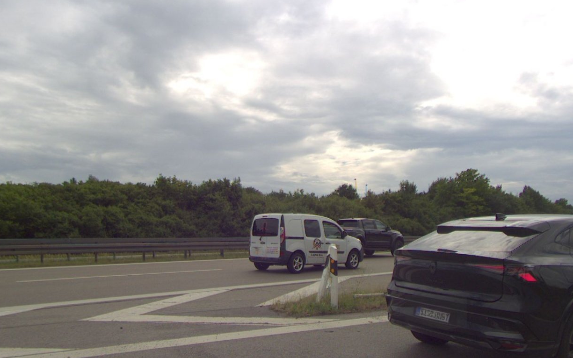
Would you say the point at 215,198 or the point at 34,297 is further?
the point at 215,198

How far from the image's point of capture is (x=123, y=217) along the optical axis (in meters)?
36.6

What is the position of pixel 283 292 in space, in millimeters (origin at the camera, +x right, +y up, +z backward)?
(-61, -2176, -9044)

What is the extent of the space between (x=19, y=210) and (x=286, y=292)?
96.4 feet

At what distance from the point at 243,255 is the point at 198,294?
3.95 meters

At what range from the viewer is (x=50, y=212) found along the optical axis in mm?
32245

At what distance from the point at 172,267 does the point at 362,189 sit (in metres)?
58.9

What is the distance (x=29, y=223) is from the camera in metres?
32.0

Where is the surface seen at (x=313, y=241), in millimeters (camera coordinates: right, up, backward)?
(828, -1908, -14470)

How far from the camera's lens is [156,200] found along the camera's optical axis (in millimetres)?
41260

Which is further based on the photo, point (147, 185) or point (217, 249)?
point (147, 185)

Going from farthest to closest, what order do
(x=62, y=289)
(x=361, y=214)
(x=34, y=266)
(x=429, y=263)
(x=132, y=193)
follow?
(x=361, y=214)
(x=132, y=193)
(x=34, y=266)
(x=62, y=289)
(x=429, y=263)

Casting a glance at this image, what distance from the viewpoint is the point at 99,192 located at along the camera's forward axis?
3894cm

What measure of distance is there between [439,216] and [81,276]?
70.6 m

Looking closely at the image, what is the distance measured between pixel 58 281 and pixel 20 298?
8.01 ft

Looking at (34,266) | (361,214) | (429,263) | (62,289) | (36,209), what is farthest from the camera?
(361,214)

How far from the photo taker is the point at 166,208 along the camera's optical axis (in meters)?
42.2

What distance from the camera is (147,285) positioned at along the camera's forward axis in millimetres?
9642

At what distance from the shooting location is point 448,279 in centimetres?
380

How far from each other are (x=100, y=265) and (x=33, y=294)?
20.1 feet

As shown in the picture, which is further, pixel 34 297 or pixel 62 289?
pixel 62 289

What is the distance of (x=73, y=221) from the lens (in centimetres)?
3382

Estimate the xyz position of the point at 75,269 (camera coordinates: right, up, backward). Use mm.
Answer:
(-6183, -2526, -12836)
